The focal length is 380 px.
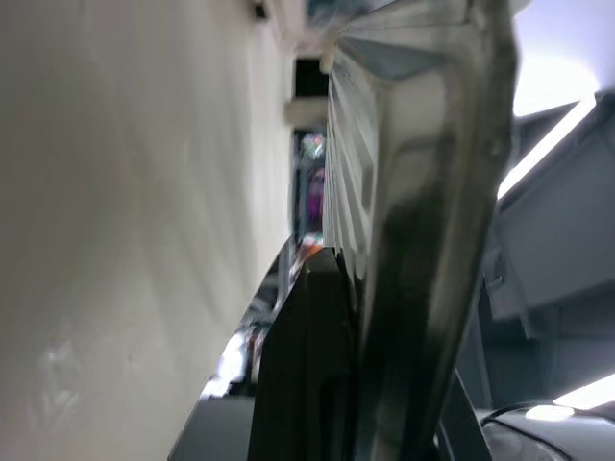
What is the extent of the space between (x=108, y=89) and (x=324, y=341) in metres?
0.083

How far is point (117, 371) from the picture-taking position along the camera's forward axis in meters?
0.108

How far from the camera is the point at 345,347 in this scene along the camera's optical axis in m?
0.061

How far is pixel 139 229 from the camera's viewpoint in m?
0.114

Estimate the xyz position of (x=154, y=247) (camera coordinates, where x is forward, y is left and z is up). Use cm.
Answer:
(12.4, 5.0, -0.5)

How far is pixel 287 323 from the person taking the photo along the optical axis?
0.066 metres

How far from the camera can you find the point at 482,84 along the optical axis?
44 millimetres

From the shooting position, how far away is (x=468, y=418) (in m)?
0.065

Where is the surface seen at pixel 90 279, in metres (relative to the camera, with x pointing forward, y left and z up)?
(0.093, 0.053, -0.012)

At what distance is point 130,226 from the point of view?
109mm

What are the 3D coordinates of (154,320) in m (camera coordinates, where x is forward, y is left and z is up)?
(0.128, 0.052, -0.030)

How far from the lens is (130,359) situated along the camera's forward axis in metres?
0.115

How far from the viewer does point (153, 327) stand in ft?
0.419
